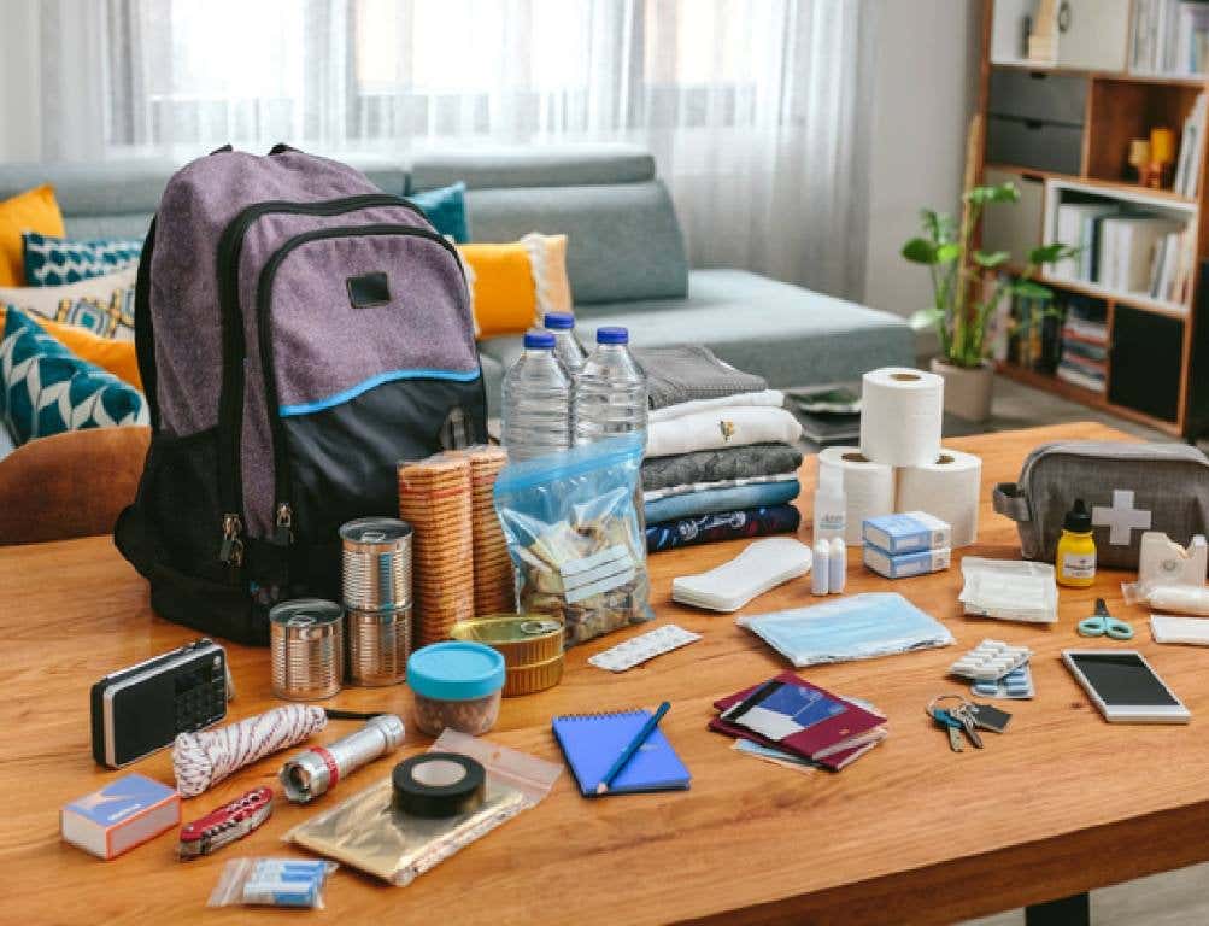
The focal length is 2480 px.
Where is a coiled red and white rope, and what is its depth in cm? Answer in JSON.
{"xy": [240, 745], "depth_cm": 188.7}
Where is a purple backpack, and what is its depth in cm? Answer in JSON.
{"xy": [286, 377], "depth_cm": 205.5}
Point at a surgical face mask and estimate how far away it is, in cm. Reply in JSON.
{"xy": [849, 628], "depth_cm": 214.5}
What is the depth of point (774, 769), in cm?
191.4
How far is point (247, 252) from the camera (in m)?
2.055
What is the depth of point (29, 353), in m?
2.927
